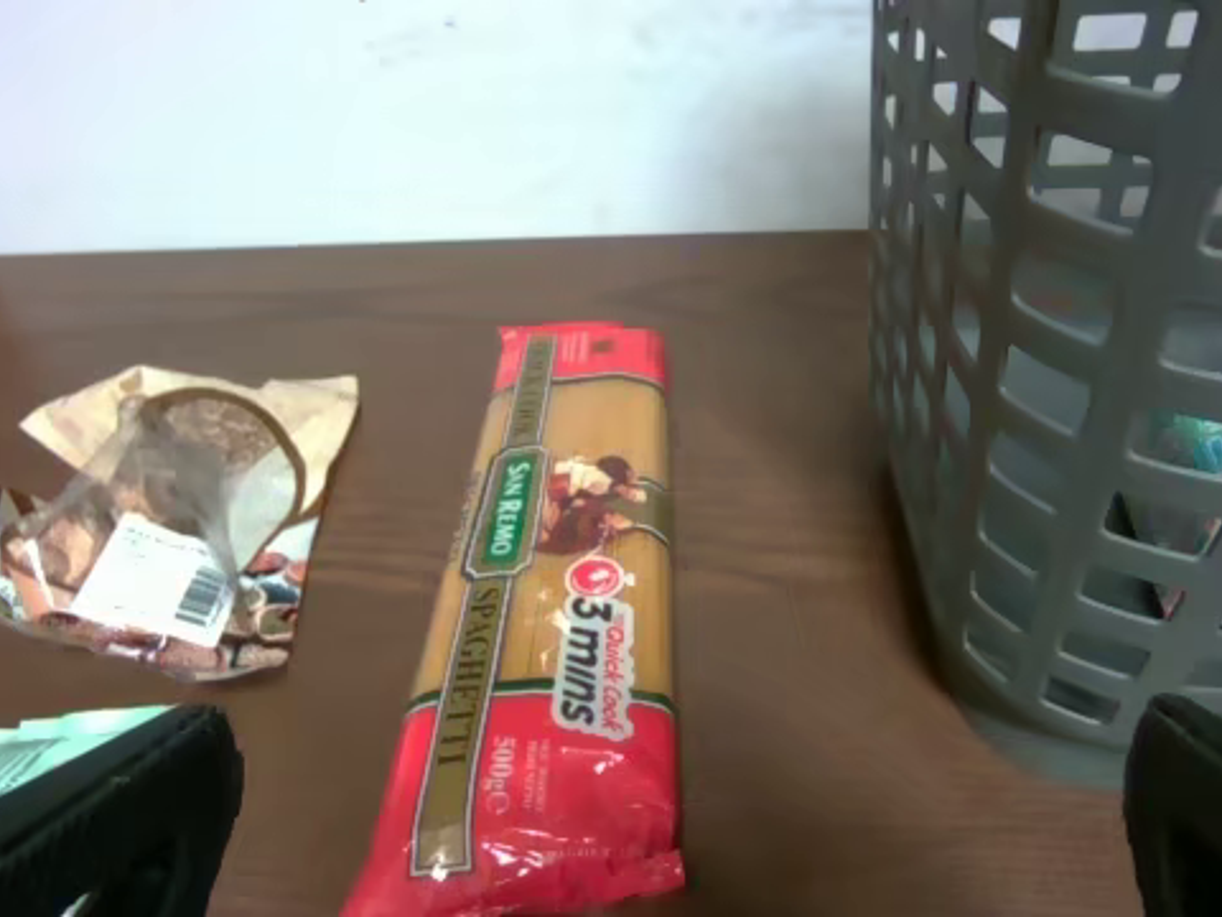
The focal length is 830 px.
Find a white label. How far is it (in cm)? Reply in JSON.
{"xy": [156, 589], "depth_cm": 30.6}
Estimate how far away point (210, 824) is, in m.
0.10
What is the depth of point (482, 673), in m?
0.26
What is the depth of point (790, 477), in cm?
38.2
